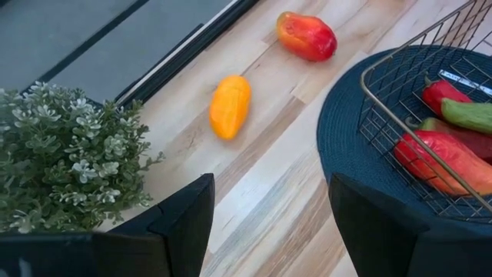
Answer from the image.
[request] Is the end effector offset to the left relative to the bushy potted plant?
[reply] No.
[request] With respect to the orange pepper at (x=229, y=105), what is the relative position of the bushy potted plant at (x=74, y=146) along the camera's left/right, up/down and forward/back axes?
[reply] 13.3 centimeters left, 6.0 centimeters down and 14.8 centimeters back.
